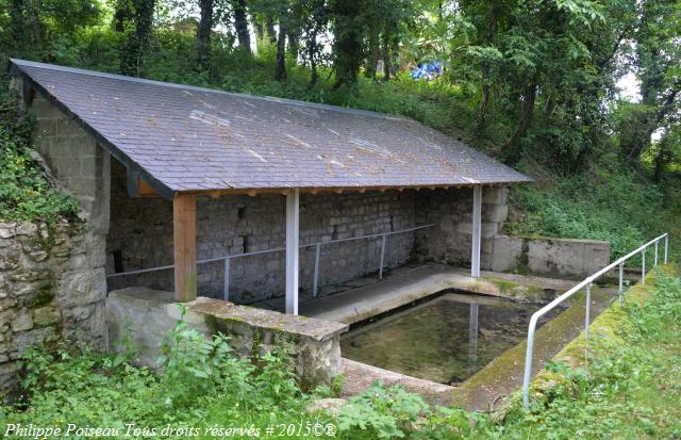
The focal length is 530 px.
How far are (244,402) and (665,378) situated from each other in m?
3.53

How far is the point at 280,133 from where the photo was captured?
7852mm

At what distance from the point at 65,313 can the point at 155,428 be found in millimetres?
2630

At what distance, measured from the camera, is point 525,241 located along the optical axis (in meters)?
11.2

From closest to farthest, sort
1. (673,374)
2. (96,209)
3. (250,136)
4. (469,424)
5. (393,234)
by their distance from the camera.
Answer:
1. (469,424)
2. (673,374)
3. (96,209)
4. (250,136)
5. (393,234)

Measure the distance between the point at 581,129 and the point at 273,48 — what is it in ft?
31.7

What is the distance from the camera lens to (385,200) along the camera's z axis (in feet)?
38.8

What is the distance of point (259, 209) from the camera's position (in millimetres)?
8891

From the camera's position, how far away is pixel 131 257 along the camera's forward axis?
24.1 feet

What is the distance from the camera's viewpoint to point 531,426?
3645mm

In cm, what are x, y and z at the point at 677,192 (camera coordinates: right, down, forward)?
(1151, -95, 1819)

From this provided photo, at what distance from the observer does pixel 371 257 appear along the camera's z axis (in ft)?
37.5

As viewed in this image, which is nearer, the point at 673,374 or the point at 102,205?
the point at 673,374

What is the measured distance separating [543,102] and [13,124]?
14.3 m

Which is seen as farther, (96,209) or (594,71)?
(594,71)

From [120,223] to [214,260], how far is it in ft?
4.43

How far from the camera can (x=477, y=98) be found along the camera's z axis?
49.8ft

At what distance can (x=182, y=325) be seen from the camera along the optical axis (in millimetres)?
4902

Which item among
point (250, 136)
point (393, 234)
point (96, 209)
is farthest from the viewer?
point (393, 234)

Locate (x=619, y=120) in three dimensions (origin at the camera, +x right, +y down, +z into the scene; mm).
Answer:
(8113, -2874, 15461)

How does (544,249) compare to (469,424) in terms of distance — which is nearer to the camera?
(469,424)

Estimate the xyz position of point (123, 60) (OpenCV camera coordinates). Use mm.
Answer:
(-4481, -3303, 11016)

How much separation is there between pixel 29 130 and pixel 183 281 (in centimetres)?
302
